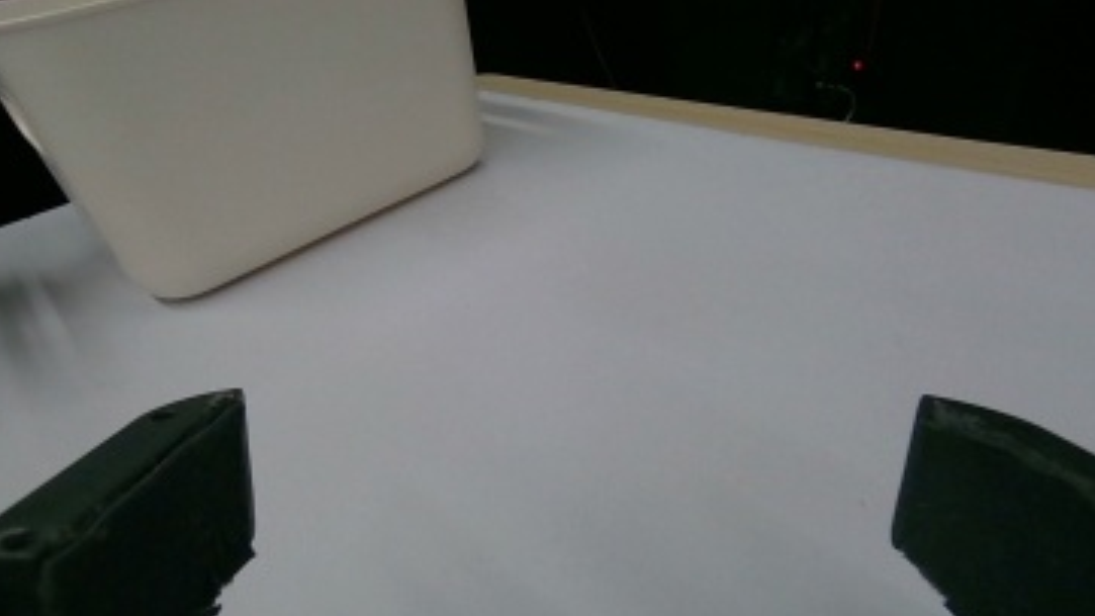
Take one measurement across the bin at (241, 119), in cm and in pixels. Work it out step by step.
True size ≈ 24.4 cm
Opposite edges: (37, 148), (480, 148)
Size in pixels = 480 - 37 = 443 px
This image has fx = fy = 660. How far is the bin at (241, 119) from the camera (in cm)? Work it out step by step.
Distance from the camera = focal length × true size / size in pixels = 660 × 24.4 / 443 = 36.4 cm
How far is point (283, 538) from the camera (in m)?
0.223
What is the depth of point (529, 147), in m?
0.460
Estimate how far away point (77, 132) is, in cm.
29.7
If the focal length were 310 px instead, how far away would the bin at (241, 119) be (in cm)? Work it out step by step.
Distance from the camera = focal length × true size / size in pixels = 310 × 24.4 / 443 = 17.1 cm
